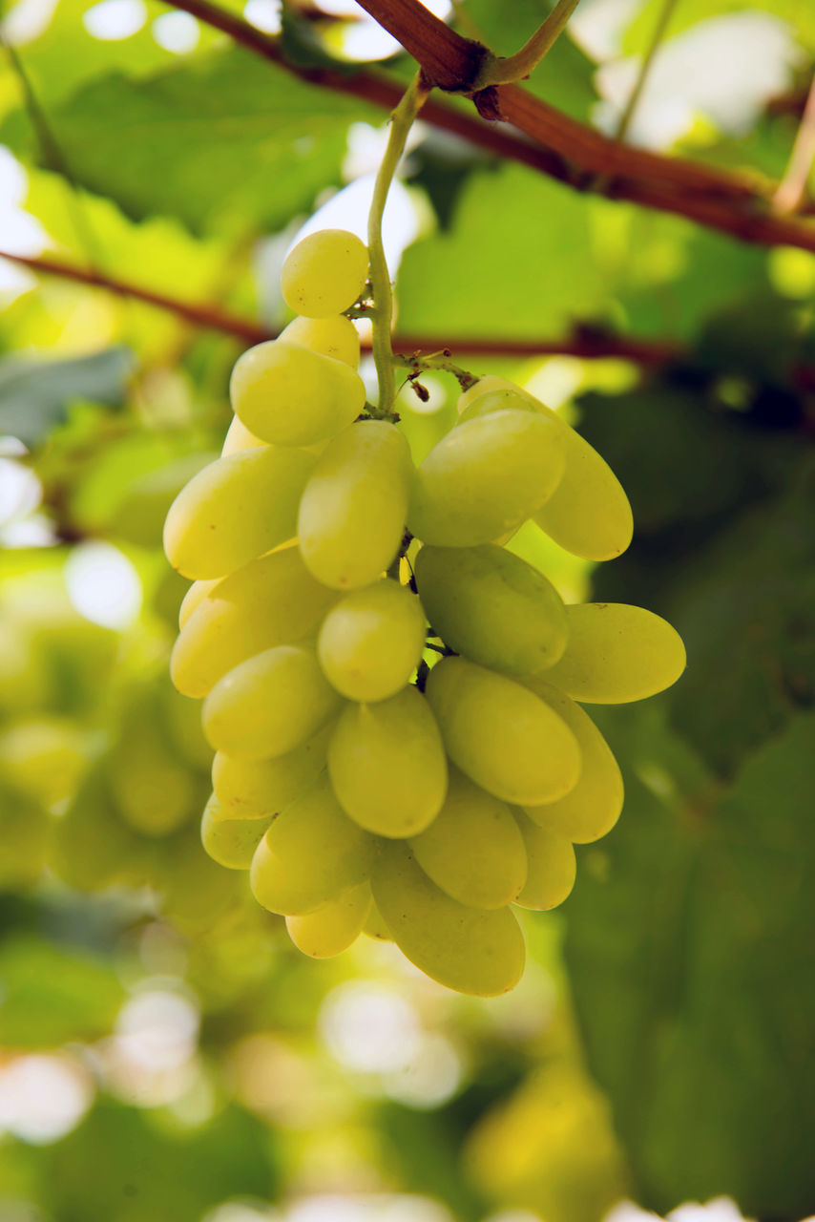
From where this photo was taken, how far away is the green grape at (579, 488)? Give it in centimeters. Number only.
30.5

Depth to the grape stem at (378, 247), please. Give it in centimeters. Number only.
31.8

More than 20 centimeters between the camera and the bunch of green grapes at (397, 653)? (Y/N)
Y

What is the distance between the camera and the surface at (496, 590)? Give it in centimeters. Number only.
29.4

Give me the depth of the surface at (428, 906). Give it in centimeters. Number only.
30.5

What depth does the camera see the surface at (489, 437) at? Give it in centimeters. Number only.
28.5

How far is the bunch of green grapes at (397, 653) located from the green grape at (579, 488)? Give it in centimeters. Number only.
5.1

